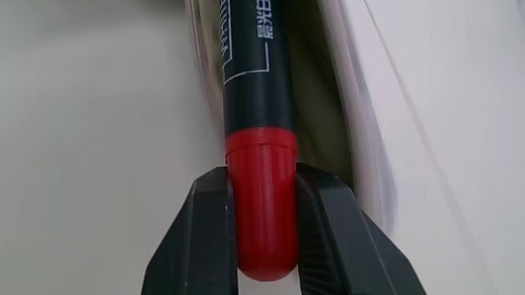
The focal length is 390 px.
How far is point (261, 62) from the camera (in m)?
0.098
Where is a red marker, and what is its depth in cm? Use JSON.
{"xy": [249, 36], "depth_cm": 10.0}
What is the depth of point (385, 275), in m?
0.061
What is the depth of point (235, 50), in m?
0.101
